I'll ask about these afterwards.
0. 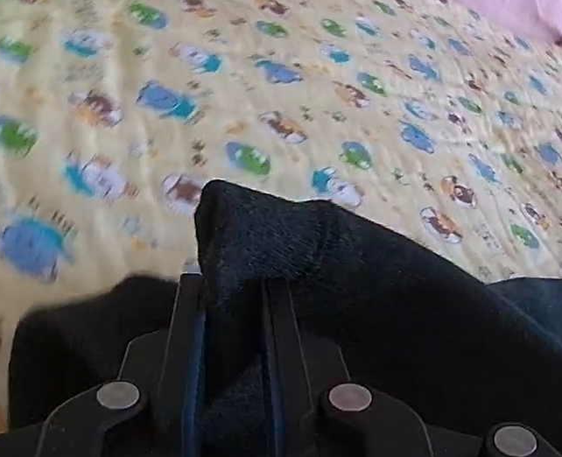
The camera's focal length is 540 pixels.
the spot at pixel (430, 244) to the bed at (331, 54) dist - 0.209 metres
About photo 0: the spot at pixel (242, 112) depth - 0.360 metres
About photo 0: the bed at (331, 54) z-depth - 0.467 metres
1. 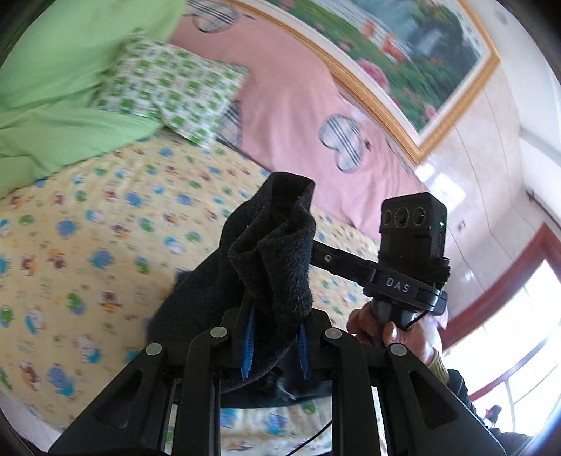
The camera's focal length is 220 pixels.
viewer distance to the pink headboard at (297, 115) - 0.582 metres
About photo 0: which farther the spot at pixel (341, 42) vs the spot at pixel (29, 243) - the spot at pixel (341, 42)
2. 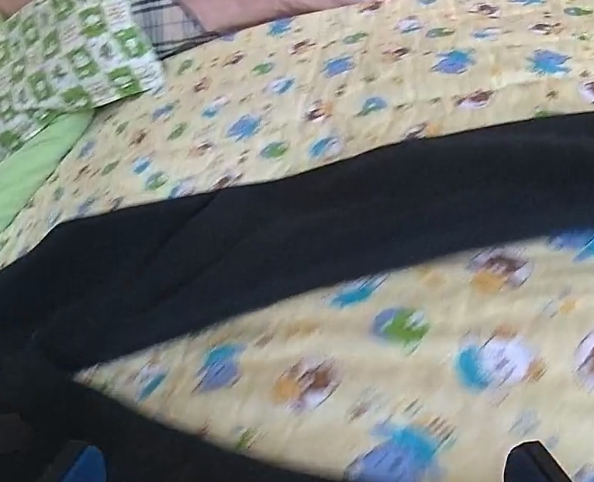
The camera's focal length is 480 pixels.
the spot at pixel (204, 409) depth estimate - 0.224 metres
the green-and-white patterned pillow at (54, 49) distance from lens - 0.554 metres
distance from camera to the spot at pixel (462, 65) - 0.335 metres
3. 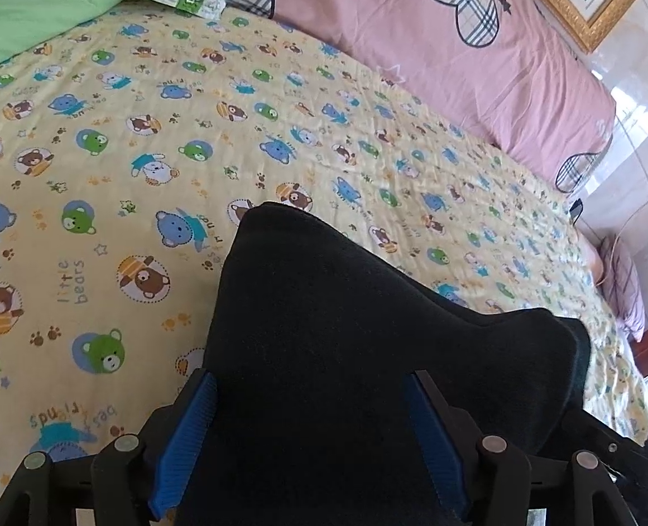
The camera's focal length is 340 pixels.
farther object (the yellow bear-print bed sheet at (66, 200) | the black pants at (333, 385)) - the yellow bear-print bed sheet
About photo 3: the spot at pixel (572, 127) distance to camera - 0.687 metres
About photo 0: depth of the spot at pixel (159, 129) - 0.315 metres
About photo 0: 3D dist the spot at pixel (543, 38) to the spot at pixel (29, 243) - 0.874 metres
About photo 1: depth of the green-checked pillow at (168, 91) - 0.386 metres
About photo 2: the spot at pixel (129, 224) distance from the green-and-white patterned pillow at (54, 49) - 0.364 metres
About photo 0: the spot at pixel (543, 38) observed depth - 0.809 metres
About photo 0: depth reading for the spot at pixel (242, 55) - 0.404 metres
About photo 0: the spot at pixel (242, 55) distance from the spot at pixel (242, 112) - 0.071 metres
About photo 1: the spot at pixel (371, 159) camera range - 0.767 metres
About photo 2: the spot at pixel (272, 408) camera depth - 0.204 metres
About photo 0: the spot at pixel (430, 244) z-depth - 0.351 metres
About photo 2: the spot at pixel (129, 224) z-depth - 0.376 metres
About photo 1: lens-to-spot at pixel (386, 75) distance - 0.690 metres
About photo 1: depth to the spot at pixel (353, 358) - 0.061 metres
